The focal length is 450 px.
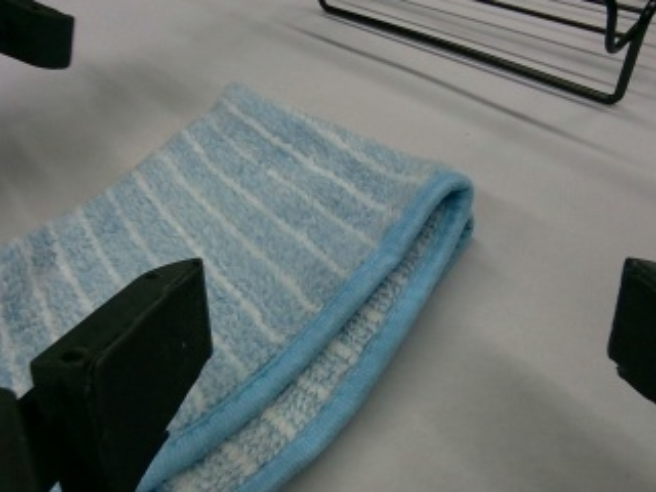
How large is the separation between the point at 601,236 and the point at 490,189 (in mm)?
45

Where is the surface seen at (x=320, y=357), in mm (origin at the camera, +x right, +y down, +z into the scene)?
(-2, 33, 134)

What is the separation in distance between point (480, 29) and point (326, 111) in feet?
0.33

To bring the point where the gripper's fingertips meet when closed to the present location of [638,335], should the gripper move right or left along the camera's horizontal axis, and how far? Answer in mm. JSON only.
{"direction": "right", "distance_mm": 37}

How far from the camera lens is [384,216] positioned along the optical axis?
0.481 ft

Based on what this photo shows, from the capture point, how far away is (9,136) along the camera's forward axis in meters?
0.30

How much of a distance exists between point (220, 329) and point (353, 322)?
1.69 inches

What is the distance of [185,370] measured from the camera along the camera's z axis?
0.270ft

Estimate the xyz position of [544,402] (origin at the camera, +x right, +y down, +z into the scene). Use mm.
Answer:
(63, 46, 125)

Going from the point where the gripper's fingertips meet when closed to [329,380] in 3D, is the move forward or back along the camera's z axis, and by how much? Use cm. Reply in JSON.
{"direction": "forward", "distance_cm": 2.0}

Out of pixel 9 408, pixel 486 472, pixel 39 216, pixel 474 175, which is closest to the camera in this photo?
pixel 9 408

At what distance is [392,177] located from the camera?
15.4 centimetres

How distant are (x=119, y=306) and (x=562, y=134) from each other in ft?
0.60

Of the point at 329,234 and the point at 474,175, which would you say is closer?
the point at 329,234

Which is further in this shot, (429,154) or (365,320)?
(429,154)

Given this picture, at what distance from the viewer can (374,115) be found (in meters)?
0.22

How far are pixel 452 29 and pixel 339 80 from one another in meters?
0.07

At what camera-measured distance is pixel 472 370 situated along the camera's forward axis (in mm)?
136

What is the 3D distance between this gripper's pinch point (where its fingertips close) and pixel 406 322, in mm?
29

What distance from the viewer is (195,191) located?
0.19m

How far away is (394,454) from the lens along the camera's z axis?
0.13 meters

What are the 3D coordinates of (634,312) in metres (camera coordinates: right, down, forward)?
(0.056, 0.012, 0.076)

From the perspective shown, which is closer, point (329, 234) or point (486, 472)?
point (486, 472)

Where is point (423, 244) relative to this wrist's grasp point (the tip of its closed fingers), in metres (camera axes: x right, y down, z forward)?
(0.012, -0.007, 0.031)

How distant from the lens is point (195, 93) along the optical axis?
0.27 metres

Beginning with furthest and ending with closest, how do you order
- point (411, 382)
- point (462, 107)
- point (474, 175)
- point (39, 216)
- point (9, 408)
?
point (39, 216), point (462, 107), point (474, 175), point (411, 382), point (9, 408)

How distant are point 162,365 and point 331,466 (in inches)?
3.02
